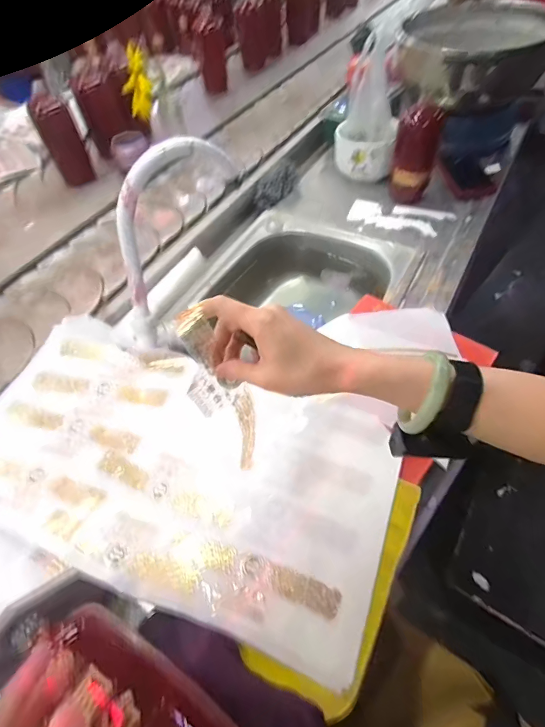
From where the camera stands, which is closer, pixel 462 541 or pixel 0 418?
pixel 0 418

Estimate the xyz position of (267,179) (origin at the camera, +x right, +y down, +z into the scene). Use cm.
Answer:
(-1.1, -39.8, 86.5)

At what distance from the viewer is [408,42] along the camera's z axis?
0.855 meters

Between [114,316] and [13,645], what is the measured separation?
1.456ft

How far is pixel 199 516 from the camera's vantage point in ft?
1.536

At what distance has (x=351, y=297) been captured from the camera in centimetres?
82.0

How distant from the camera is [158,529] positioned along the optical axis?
18.10 inches

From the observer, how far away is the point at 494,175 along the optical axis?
88.6cm

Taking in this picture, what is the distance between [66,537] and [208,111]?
3.903 feet

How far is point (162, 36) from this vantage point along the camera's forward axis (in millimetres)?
1464

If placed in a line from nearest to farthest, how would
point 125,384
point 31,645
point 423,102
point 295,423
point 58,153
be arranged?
point 31,645 → point 295,423 → point 125,384 → point 423,102 → point 58,153

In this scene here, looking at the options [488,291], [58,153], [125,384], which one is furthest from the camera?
[488,291]

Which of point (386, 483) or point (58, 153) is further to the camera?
point (58, 153)

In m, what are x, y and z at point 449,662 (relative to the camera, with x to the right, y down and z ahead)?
(0.203, 0.343, 0.457)

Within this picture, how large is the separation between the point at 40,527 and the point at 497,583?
78.6 centimetres

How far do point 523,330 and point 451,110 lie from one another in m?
1.136

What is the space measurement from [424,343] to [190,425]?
362 millimetres

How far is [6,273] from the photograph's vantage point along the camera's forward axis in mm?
766

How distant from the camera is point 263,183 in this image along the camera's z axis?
2.841 ft

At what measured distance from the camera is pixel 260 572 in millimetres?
424

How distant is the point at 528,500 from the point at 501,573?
0.158 meters

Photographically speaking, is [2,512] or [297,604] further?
[2,512]

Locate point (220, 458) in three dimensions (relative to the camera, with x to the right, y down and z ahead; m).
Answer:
(-0.066, 0.120, 0.504)
